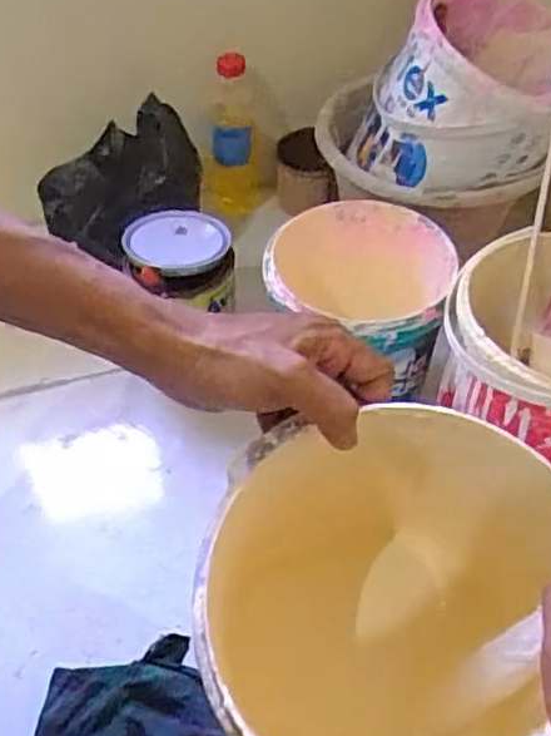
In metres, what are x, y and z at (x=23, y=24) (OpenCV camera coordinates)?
(-0.231, -0.312, 0.709)

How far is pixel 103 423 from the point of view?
2.509 ft

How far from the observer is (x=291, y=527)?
0.589 meters

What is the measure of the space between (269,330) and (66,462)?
40.6 cm

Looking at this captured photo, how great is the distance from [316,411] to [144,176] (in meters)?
0.513

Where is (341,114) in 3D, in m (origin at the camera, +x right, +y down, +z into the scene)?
(0.076, -0.295, 0.926)

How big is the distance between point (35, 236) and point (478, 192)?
1.594 ft

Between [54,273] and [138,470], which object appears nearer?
[54,273]

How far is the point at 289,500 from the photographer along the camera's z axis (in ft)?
1.930

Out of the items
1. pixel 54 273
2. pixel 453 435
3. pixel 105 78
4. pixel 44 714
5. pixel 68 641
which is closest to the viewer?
pixel 54 273

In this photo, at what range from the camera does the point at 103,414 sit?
30.29 inches

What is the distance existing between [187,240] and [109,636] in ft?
1.194

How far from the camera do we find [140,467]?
0.732m

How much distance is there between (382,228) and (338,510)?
0.938 ft

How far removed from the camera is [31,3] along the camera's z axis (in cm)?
69.1

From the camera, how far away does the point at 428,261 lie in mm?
733

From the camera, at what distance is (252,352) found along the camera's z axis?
1.275 feet

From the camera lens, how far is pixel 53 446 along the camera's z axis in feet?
2.472

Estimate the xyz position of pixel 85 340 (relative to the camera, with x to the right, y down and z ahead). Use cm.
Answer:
(-10.3, -1.5, 41.5)

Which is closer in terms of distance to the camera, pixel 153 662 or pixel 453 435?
pixel 453 435

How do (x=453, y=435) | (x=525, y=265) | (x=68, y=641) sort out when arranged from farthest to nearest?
1. (x=525, y=265)
2. (x=68, y=641)
3. (x=453, y=435)

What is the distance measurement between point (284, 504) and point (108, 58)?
0.459 metres

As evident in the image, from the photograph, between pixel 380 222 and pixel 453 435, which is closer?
pixel 453 435
